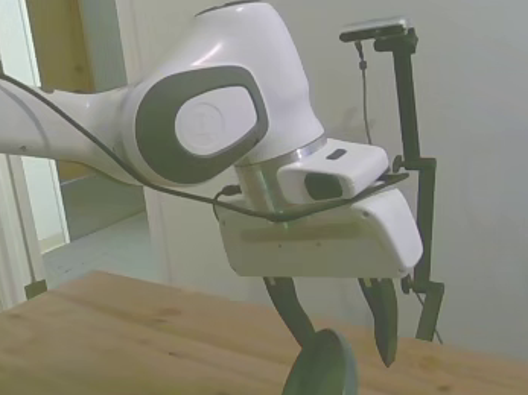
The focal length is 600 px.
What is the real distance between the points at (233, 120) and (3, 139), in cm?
19.4
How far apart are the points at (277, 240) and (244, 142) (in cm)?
13.6
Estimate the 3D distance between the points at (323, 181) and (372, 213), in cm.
4.5
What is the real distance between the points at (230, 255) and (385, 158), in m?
0.193
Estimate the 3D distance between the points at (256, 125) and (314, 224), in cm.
11.7
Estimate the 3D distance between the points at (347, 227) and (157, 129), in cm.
18.5
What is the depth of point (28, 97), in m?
0.509
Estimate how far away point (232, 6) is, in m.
0.474
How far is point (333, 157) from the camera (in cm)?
49.1
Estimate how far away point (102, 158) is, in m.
0.535
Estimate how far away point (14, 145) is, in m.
0.507
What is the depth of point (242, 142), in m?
0.459
